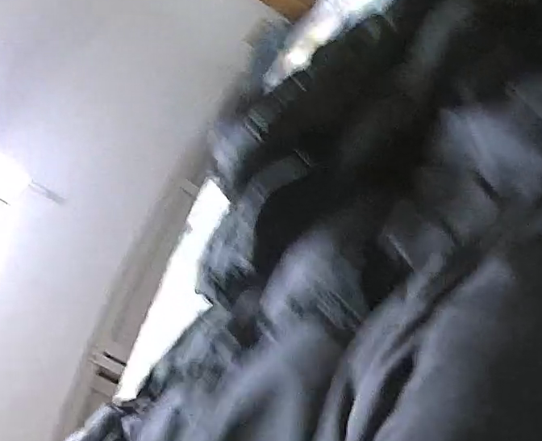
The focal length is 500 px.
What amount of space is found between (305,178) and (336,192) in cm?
2.9

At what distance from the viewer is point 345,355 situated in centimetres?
21.1

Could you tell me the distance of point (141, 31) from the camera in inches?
88.69

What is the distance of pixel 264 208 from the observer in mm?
350

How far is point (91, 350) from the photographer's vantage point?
5.214ft

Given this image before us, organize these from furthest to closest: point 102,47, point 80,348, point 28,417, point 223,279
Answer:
point 102,47, point 80,348, point 28,417, point 223,279

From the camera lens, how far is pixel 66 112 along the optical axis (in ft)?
6.200

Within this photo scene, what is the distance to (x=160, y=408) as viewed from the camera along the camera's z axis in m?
0.378

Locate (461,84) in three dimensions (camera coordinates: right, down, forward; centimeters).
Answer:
(11.1, -8.9, 28.4)

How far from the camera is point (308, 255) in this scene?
0.918ft

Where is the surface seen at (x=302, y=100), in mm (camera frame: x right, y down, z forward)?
(20, -91, 369)

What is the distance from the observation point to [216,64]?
8.052 ft

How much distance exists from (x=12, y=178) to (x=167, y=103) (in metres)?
0.784

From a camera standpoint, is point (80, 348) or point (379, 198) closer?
point (379, 198)

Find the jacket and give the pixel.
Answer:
(473,359)

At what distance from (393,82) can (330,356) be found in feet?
0.640

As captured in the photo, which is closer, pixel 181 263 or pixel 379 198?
pixel 379 198

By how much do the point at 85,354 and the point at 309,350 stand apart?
1.537 m
